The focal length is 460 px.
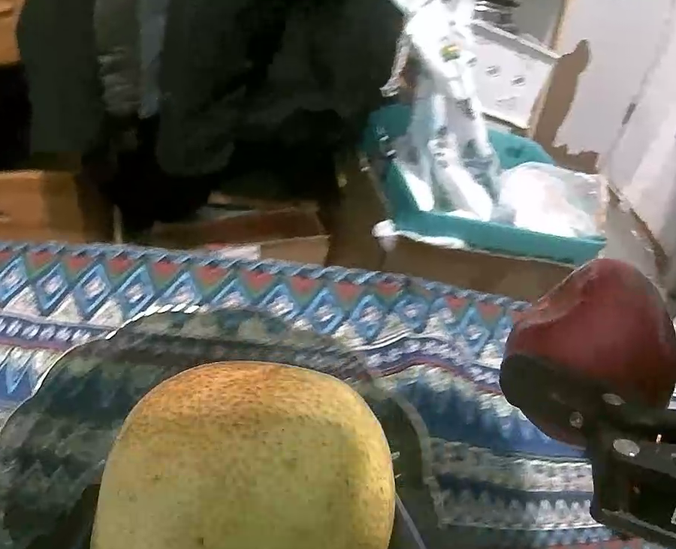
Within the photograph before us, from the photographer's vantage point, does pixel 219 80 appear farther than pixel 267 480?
Yes

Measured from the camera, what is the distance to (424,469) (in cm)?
23.2

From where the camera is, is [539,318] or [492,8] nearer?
[539,318]

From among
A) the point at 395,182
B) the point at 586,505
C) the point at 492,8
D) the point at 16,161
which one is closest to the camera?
the point at 586,505

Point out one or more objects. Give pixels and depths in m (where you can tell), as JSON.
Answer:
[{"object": "glass plate", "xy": [47, 434]}, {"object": "yellow pear", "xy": [242, 509], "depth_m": 0.070}]

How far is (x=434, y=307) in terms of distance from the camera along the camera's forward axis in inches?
14.38

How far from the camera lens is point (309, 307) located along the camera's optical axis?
13.97 inches

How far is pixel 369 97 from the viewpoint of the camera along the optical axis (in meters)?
0.603

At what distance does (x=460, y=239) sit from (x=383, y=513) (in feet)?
1.687

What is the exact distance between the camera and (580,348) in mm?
137

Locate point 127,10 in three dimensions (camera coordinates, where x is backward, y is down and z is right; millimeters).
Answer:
(-429, -319, -216)

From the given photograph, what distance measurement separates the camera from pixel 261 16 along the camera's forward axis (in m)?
0.462

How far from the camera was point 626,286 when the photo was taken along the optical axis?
0.459 ft

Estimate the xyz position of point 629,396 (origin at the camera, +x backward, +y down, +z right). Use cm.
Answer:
(-10.8, 2.8, 8.4)

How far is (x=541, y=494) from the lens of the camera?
0.296 meters

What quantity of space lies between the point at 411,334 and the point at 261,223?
50.2 cm

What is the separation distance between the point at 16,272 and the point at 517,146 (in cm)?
81.1

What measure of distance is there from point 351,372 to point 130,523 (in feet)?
0.683
